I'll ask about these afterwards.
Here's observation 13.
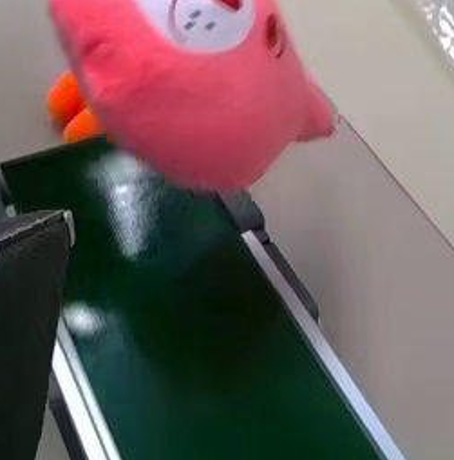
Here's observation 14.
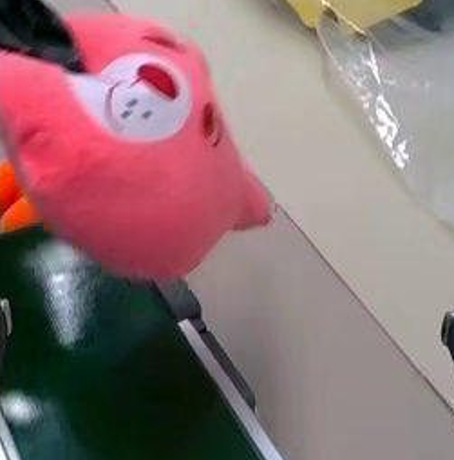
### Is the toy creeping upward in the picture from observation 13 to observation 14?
no

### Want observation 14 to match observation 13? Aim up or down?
down

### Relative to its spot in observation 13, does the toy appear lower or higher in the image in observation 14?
lower

